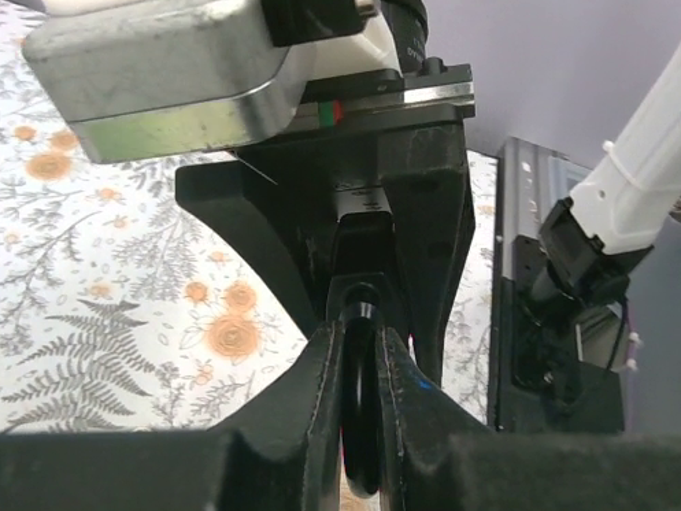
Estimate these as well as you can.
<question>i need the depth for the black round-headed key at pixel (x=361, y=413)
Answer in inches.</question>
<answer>4.7 in</answer>
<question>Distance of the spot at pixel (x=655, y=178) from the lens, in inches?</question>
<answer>14.8 in</answer>
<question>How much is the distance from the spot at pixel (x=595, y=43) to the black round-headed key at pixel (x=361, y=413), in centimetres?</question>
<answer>66.5 cm</answer>
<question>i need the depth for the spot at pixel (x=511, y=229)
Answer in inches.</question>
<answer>25.0 in</answer>
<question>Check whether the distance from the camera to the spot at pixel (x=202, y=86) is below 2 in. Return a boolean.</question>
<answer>false</answer>
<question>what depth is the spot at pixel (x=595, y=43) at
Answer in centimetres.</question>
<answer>63.6 cm</answer>
